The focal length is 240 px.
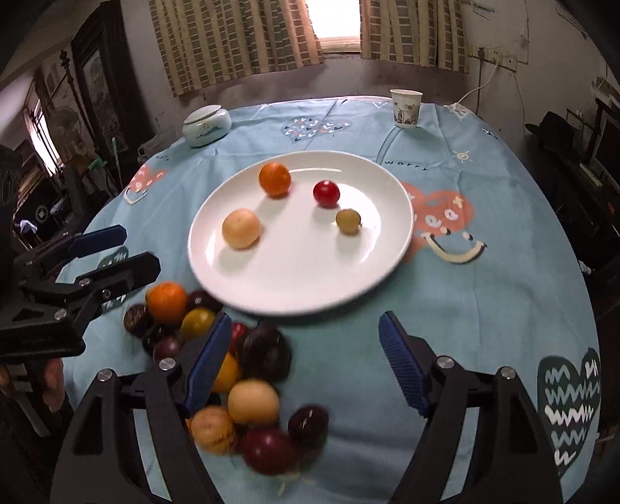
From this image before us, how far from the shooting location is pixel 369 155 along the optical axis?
14.68 inches

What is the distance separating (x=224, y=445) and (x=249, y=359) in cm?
7.1

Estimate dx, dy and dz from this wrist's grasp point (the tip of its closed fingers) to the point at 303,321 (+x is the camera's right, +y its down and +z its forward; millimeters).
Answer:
(-5, 24, 79)

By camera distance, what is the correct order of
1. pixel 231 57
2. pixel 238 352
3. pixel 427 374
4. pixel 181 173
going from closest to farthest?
pixel 427 374
pixel 238 352
pixel 181 173
pixel 231 57

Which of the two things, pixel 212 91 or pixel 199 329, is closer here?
pixel 199 329

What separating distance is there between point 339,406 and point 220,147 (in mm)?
552

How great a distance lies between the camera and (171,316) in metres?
0.200

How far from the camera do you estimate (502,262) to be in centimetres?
19.8

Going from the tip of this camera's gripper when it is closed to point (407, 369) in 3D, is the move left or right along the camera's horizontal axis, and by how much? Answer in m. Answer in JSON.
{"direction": "right", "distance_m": 0.037}

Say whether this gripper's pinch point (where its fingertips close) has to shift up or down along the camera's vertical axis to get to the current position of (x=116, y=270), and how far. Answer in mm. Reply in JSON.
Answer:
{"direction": "up", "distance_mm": 28}

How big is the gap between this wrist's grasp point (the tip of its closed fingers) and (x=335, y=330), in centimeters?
7.8

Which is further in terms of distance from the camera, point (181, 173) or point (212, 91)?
point (212, 91)

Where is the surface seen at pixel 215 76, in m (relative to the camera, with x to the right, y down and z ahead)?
(-0.493, -0.950, 0.942)

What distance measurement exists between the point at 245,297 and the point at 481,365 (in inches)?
8.81

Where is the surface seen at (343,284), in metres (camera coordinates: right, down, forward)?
(0.033, 0.028, 0.215)

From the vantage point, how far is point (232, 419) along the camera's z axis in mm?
135

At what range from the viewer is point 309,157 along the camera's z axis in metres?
0.334

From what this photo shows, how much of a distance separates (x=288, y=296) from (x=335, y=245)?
2.93 inches

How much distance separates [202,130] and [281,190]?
37.5 cm

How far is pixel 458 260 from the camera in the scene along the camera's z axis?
0.707 ft

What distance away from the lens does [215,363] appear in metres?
0.088

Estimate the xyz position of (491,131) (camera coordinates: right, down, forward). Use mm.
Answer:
(448, -296, 388)

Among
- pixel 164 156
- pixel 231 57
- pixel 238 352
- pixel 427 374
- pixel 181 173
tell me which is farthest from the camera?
pixel 231 57

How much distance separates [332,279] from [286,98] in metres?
1.182

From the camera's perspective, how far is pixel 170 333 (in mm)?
199

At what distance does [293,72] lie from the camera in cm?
92.7

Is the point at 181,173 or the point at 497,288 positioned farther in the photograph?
the point at 181,173
